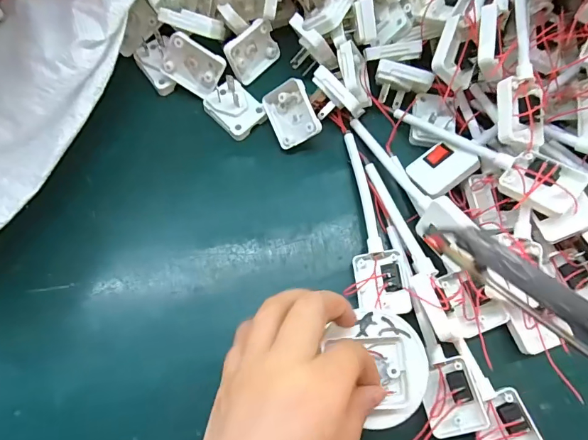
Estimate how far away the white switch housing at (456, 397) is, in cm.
28.9
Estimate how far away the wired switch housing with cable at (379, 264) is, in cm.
33.2
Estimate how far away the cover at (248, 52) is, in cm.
36.7
